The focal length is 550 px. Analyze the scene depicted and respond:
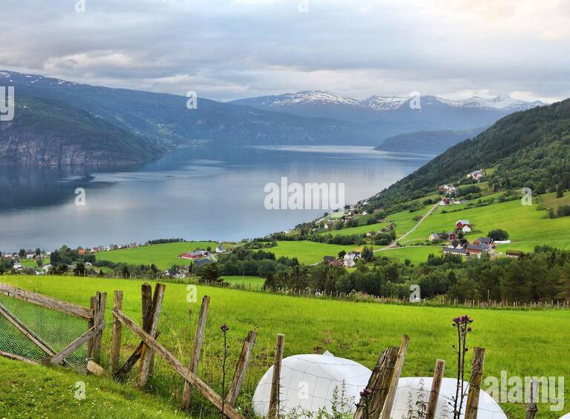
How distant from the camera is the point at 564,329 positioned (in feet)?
65.9

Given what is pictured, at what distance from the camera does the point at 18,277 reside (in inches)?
1175

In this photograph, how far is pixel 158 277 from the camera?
4341 cm

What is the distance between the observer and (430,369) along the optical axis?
1278 centimetres

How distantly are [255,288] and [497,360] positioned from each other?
87.9 feet

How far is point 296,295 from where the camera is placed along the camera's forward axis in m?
29.7

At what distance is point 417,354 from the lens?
1432 centimetres

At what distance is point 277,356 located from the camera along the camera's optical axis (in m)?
8.55

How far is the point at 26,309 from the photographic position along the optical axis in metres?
11.2

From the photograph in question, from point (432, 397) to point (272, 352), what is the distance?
698 cm

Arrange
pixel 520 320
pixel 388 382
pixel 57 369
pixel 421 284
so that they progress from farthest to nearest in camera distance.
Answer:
pixel 421 284
pixel 520 320
pixel 57 369
pixel 388 382

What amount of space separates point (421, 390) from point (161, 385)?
15.8 feet

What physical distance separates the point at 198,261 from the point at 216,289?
48.8 m

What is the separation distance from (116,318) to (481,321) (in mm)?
16263

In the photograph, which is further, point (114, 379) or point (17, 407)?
point (114, 379)

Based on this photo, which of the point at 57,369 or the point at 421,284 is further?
the point at 421,284

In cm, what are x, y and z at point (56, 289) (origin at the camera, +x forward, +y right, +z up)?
(2491, -1023, -365)

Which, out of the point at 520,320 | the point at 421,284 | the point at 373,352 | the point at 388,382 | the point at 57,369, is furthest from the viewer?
the point at 421,284

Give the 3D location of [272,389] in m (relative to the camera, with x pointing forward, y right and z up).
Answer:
(8.61, -0.19, -2.87)

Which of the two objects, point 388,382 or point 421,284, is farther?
point 421,284

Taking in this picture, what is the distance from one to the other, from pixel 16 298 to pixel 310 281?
51.1 metres

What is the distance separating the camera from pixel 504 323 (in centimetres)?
2121

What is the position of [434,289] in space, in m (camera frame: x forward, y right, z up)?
(68.55, 19.06, -10.17)
